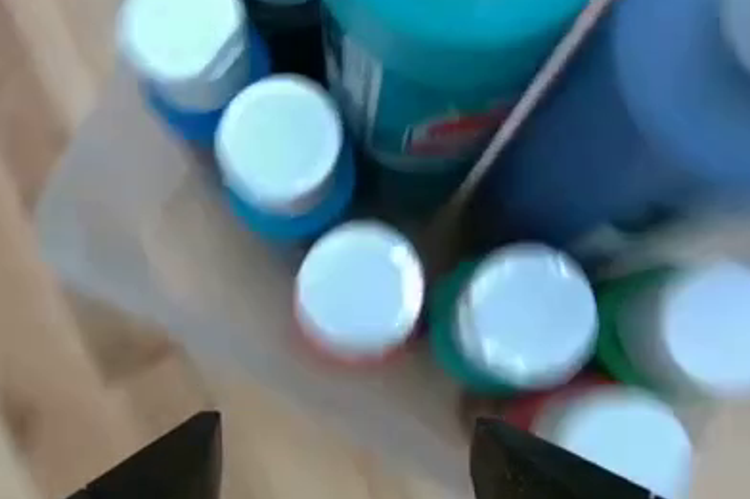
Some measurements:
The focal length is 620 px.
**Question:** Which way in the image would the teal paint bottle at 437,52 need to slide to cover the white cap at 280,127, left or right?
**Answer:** left

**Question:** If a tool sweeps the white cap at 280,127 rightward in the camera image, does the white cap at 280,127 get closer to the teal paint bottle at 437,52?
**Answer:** yes

